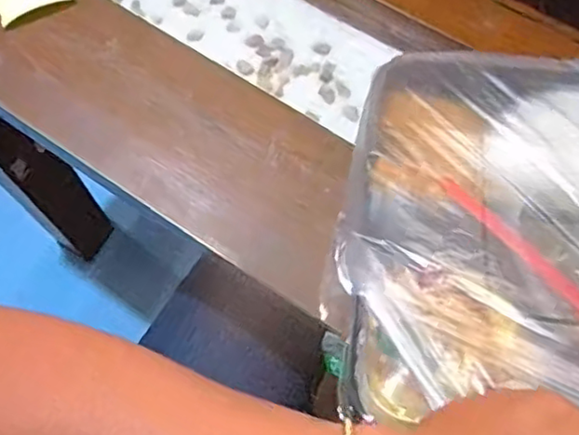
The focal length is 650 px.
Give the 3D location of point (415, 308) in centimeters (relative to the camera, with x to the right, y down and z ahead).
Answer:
(5.4, 3.9, 28.3)

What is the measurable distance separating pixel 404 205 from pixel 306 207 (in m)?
0.086

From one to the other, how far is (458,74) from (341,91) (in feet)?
0.382

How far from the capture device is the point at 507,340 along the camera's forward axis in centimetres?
27.9

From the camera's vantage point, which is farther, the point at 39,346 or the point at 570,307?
the point at 570,307

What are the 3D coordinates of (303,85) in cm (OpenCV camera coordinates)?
(1.1, -9.8, 47.7)

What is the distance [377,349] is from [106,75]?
28.6 centimetres

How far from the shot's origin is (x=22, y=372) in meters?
0.233

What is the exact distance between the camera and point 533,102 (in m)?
0.358

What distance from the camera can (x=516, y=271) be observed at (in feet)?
0.974

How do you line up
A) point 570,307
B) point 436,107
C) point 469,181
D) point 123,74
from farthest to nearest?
point 123,74
point 436,107
point 469,181
point 570,307

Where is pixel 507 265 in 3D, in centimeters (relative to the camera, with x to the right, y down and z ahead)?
(9.9, 2.1, 29.9)

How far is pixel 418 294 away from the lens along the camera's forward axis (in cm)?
28.7

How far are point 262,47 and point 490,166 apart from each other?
0.224 metres

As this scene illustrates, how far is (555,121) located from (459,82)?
56mm

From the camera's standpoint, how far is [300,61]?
19.17 inches

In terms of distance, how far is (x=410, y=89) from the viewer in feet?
1.213

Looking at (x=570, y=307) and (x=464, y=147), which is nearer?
(x=570, y=307)

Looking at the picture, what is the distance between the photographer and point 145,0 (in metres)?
0.500

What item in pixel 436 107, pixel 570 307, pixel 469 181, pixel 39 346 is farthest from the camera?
pixel 436 107

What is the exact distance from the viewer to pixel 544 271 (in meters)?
0.297

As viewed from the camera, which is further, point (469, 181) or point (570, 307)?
point (469, 181)

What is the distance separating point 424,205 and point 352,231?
1.49 inches
